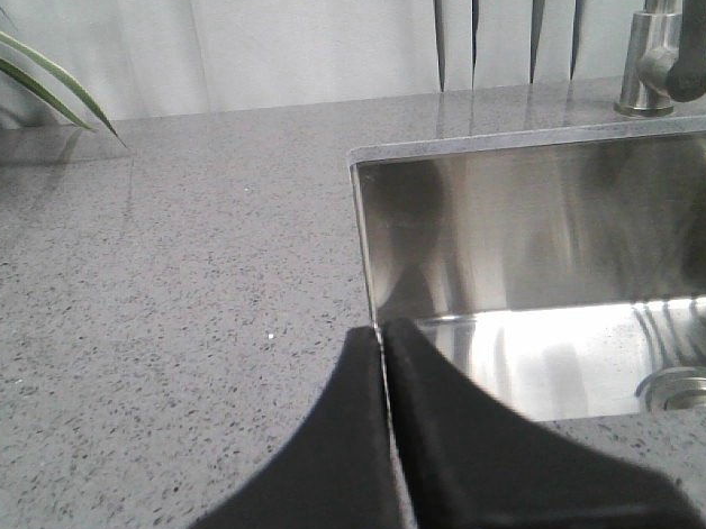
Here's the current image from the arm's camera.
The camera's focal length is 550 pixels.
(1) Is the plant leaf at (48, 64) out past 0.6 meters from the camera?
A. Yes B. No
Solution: B
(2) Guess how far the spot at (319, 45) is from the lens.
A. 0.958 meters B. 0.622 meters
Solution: B
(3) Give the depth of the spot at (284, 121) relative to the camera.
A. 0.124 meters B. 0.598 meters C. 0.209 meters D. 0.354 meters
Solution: B
